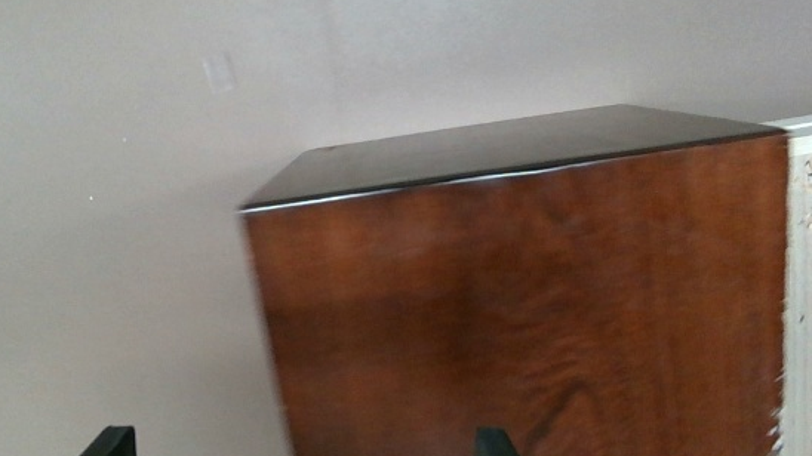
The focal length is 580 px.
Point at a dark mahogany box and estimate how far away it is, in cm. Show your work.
Pixel: (531, 351)
Opposite edges: (268, 339), (783, 339)
Size in the image = 783 - 268 = 515 px
Physical size ≈ 25.5 cm
Depth = focal length × physical size / size in the image = 580 × 25.5 / 515 = 28.7 cm
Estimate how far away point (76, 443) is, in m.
0.585
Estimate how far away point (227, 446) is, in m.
0.569
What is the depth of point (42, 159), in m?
0.510
